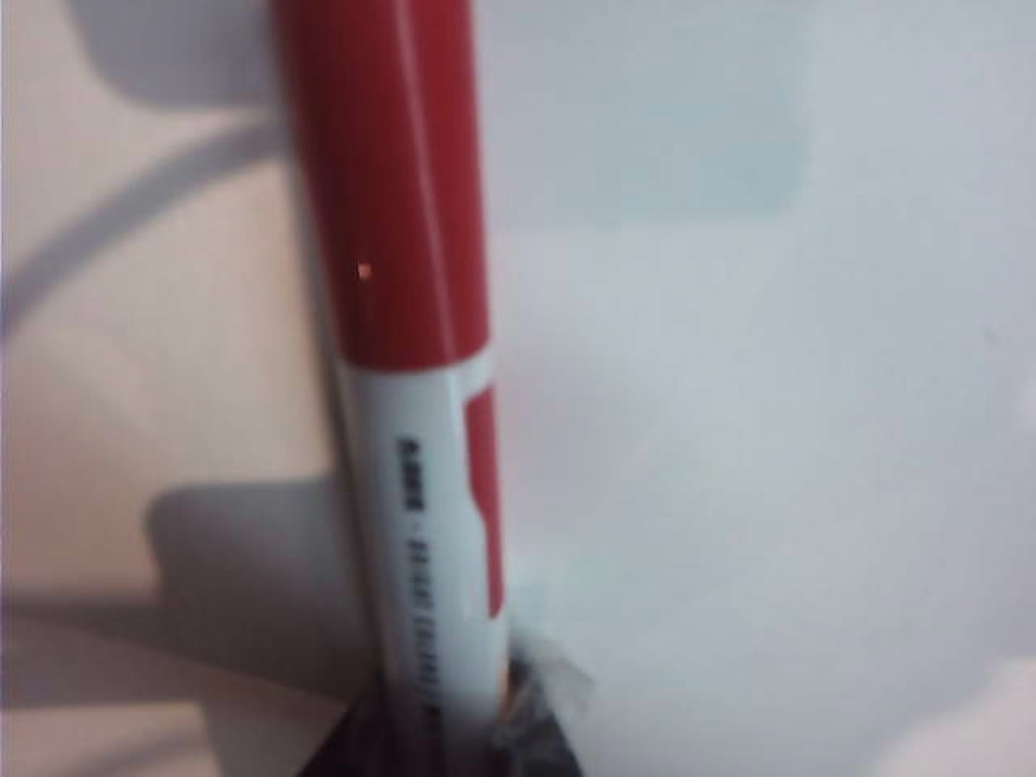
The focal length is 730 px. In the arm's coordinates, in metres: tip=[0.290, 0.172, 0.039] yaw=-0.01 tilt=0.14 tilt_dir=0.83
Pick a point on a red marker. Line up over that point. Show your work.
Red marker: pixel (379, 68)
Going straight down, the gripper lands at: (458, 672)
Error right in the picture ≈ -0.005 m
Error up in the picture ≈ 0.072 m
Picture right, in the arm's axes = (cos(yaw), sin(yaw)) = (cos(-0.01), sin(-0.01)) = (1.000, -0.010)
Picture up, in the arm's axes = (-sin(yaw), cos(yaw)) = (0.010, 1.000)
Move = error right × picture right + error up × picture up = -0.005 × (1.000, -0.010) + 0.072 × (0.010, 1.000) = (-0.004, 0.072) m
Goal = tip + move = (0.290, 0.172) + (-0.004, 0.072) = (0.286, 0.244) m
Distance to move = √((-0.004)² + 0.072²) = 0.072 m
Lined up before the move (within 0.02 m)? 0.072 ≥ 0.02, so no
